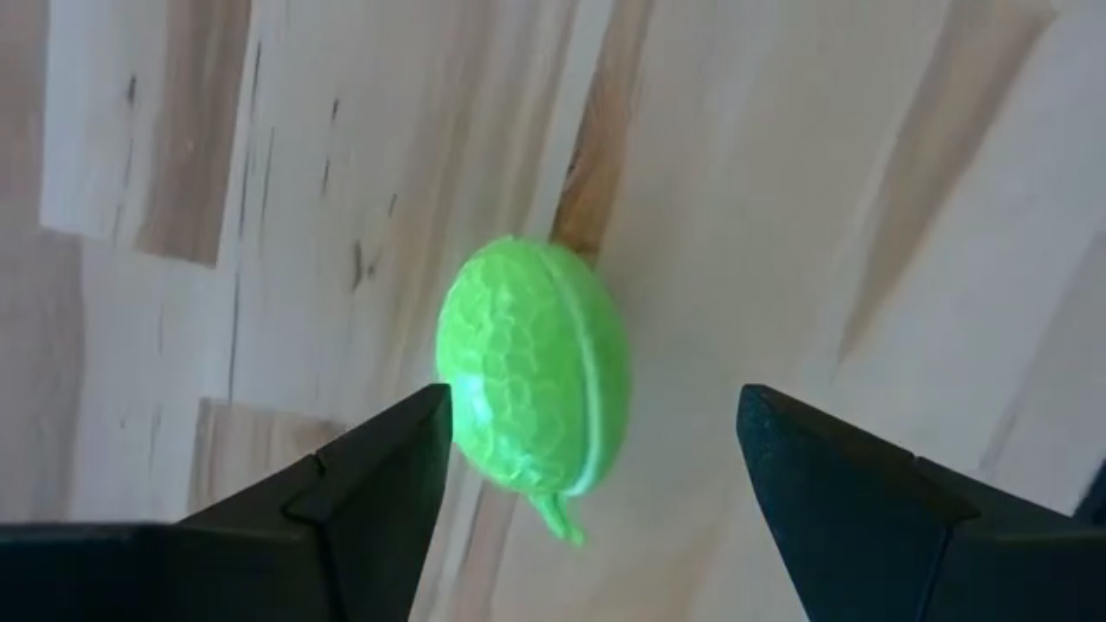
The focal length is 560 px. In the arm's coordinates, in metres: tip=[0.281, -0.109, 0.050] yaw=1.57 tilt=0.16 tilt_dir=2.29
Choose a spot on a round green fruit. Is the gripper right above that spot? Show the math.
Round green fruit: at (531, 384)
Going straight down, the gripper lands at: (590, 376)
Error right in the image ≈ -0.014 m
Error up in the image ≈ 0.000 m
Image right, in the arm's axes = (cos(yaw), sin(yaw)) = (cos(1.57), sin(1.57)) = (0.001, 1.000)
Image up, in the arm's axes = (-sin(yaw), cos(yaw)) = (-1.000, 0.001)
Move = error right · image right + error up · image up = -0.014 · (0.001, 1.000) + 0.000 · (-1.000, 0.001) = (0.000, -0.014) m
Target = tip + move = (0.281, -0.109) + (0.000, -0.014) = (0.281, -0.123) m
Length of the move = √(0.000² + (-0.014)²) = 0.014 m
Lined up (within 0.02 m)? 0.014 < 0.02, so yes
